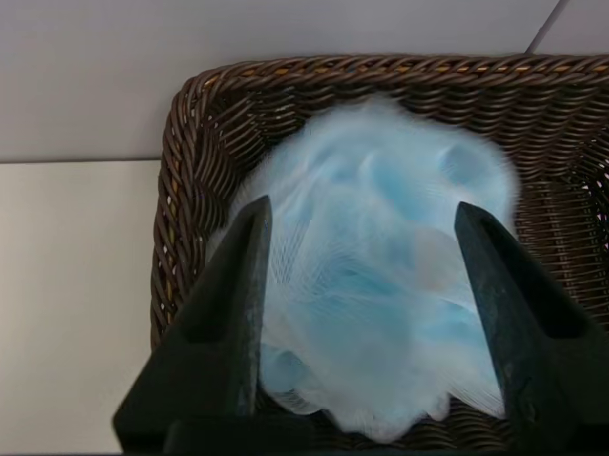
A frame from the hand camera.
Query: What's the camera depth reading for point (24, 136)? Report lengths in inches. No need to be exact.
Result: Around 11 inches.
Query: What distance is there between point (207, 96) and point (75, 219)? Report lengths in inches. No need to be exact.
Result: It comes to 7 inches.
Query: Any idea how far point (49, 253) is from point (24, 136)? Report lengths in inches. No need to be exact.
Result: Somewhere around 3 inches.
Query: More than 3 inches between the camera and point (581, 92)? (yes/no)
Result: yes
